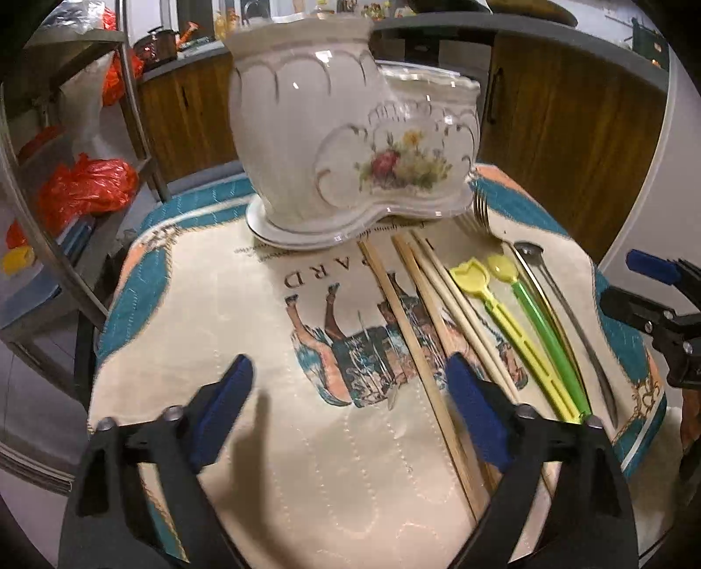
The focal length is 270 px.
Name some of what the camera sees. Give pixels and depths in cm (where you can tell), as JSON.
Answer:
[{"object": "metal shelf rack", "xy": [31, 201]}, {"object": "white ceramic two-cup utensil holder", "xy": [351, 131], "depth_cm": 11.9}, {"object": "green-handled yellow spoon", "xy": [539, 315], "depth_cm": 14.3}, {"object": "yellow plastic spoon", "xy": [500, 315], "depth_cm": 14.5}, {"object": "steel spoon", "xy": [565, 307], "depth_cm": 15.0}]

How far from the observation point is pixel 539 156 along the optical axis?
1.319 ft

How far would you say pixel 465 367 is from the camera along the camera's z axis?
98 mm

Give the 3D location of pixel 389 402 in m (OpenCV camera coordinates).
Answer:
(0.020, 0.055, 0.120)

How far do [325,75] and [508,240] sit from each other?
0.187m

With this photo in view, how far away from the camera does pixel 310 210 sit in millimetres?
157

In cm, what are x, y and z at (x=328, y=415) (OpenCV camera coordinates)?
(-0.9, 6.0, 11.6)

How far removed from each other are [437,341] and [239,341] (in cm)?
11.0

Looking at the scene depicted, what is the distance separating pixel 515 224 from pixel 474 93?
0.437 ft

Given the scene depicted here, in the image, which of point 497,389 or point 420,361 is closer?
point 497,389

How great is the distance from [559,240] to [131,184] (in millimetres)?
732

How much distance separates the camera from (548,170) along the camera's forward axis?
393mm

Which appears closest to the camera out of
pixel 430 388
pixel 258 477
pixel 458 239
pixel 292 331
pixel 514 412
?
pixel 514 412

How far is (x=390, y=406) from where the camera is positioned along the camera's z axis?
0.387ft

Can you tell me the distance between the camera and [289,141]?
4.53 inches

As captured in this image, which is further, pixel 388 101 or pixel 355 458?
pixel 388 101

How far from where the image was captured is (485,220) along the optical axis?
0.209 metres

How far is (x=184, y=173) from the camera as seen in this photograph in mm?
1250
